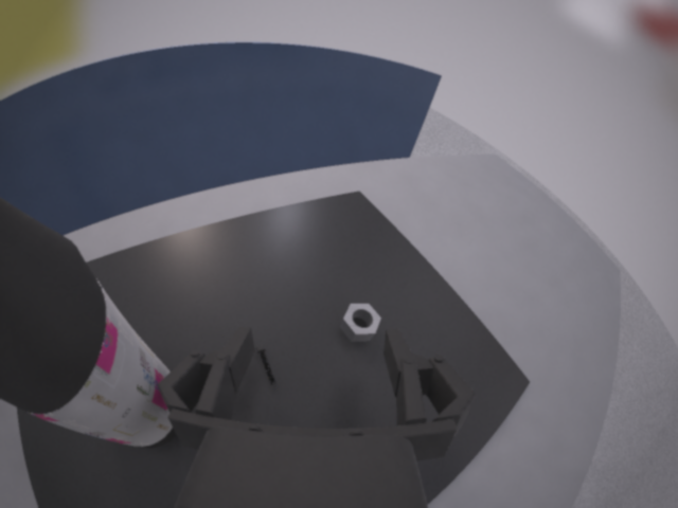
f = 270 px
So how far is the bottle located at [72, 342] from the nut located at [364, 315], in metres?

about 0.189 metres

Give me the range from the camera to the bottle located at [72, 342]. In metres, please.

about 0.045 metres

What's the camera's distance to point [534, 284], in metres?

about 0.303 metres

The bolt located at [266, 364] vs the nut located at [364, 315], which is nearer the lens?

the bolt

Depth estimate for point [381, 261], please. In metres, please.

about 0.262 metres

